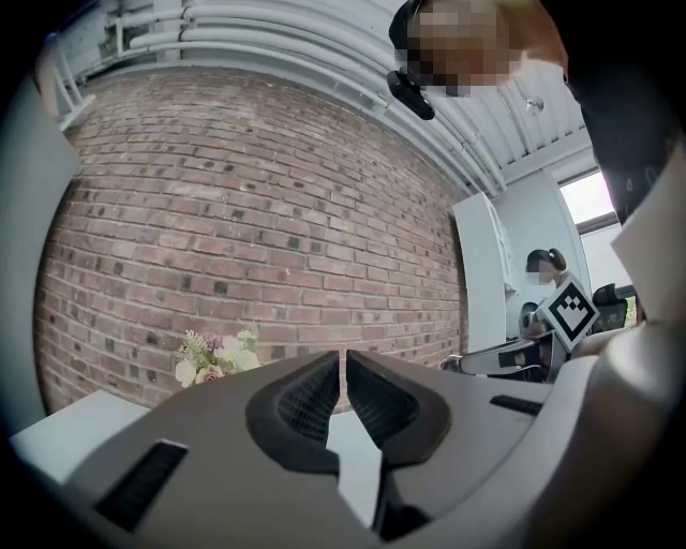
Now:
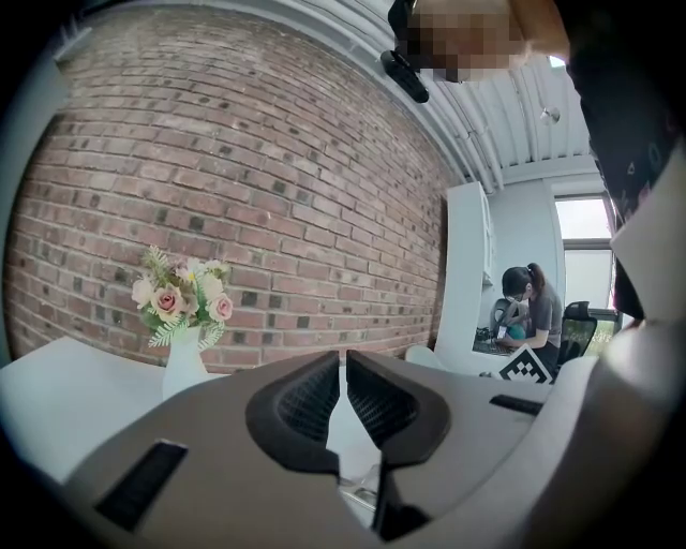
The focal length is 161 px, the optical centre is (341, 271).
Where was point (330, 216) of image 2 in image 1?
[345, 261]
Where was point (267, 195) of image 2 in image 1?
[283, 252]
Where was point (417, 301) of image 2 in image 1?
[442, 326]
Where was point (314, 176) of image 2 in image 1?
[324, 225]
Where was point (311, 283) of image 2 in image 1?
[335, 329]
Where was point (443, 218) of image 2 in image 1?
[454, 235]
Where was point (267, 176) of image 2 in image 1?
[281, 234]
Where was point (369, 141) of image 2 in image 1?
[369, 178]
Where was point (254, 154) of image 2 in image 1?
[265, 214]
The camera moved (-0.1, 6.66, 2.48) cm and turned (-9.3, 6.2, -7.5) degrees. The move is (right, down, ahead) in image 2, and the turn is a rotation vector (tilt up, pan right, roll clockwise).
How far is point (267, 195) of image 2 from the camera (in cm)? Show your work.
Match in image 1: (283, 252)
Lens distortion: too large to triangulate
Estimated depth ≈ 46.1 cm
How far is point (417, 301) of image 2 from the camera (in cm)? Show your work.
Match in image 1: (442, 326)
Lens distortion: too large to triangulate
Estimated depth ≈ 96.0 cm
